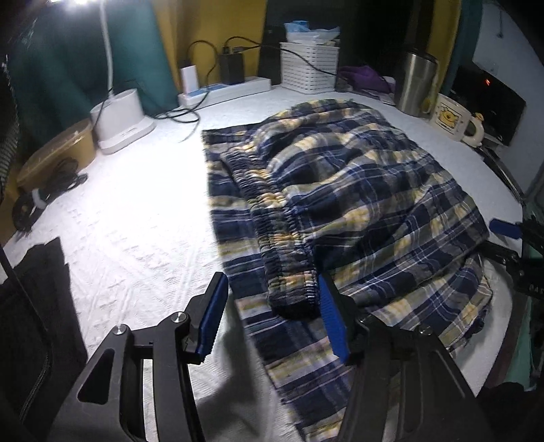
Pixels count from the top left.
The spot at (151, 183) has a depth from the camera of nineteen centimetres.
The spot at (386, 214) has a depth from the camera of thirteen centimetres.
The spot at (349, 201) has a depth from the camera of twelve centimetres.
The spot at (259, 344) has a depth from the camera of ten centimetres.
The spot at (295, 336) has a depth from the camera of ten centimetres.
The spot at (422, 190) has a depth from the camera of fifteen centimetres.
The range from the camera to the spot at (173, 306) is twelve centimetres.
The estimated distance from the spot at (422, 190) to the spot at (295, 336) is sixteen centimetres.
